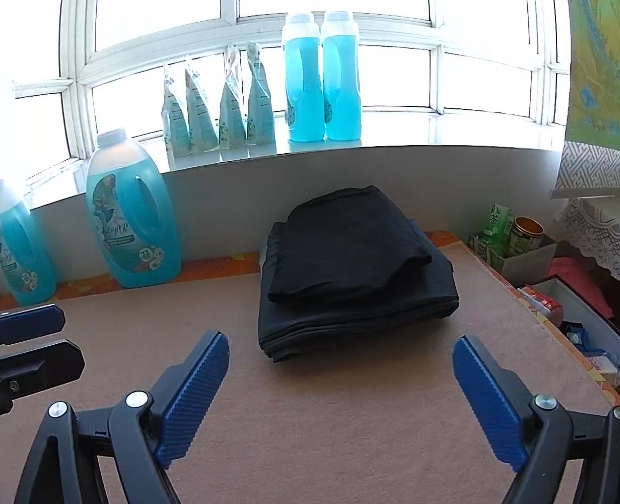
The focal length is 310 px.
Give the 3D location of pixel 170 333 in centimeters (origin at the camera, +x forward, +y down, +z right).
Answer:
(42.4, 12.1, -21.3)

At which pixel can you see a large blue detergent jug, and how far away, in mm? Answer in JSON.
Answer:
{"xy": [133, 215], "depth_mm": 468}

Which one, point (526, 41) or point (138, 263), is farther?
point (526, 41)

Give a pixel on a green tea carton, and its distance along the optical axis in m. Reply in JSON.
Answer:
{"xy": [498, 224], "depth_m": 0.612}

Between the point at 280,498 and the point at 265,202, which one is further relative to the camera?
the point at 265,202

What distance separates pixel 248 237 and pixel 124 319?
0.296 metres

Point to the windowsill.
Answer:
(387, 134)

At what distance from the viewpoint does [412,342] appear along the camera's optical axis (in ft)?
1.253

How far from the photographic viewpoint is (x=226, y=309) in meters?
0.468

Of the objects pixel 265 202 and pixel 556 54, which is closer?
pixel 265 202

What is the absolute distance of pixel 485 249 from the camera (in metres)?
0.607

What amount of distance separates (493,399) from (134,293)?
58.9cm

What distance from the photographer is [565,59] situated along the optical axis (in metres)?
1.055

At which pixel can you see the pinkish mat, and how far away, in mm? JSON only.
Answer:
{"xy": [362, 438], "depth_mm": 273}

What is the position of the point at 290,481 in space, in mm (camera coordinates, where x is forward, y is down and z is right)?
(236, 218, -24)

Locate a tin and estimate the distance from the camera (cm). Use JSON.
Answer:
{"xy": [526, 236], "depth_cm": 56.2}

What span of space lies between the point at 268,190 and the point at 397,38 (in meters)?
1.114

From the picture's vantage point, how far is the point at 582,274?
0.658 m

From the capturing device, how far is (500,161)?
606 millimetres

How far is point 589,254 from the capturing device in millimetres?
647

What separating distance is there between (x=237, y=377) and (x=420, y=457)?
233 mm

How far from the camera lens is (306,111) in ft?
2.038
